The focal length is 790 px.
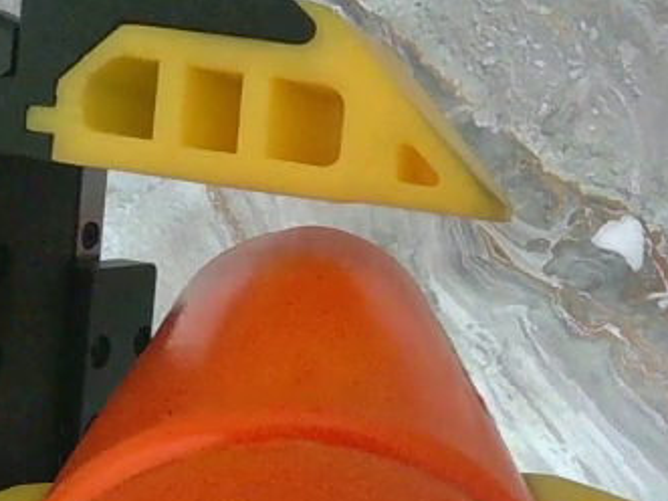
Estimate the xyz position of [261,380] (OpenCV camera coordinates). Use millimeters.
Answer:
(-7, 12, 71)

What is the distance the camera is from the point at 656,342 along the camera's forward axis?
1.061 feet

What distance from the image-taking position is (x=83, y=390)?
0.485 feet

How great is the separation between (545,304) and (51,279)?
248mm

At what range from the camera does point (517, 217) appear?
35.0 cm

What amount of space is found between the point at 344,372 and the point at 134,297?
0.098m

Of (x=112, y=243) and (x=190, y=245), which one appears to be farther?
(x=112, y=243)

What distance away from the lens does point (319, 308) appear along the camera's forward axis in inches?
3.68

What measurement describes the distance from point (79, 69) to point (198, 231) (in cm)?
33.7

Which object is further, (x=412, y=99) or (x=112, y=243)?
(x=112, y=243)

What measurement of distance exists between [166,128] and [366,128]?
2.6cm

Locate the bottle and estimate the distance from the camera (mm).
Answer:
(309, 485), 59 mm

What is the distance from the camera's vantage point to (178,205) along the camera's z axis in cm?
44.3

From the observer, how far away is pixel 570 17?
33.9cm

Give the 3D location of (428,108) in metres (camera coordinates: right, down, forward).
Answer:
(0.013, -0.019, 0.108)

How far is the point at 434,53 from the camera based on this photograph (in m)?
0.368

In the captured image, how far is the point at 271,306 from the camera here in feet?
0.314
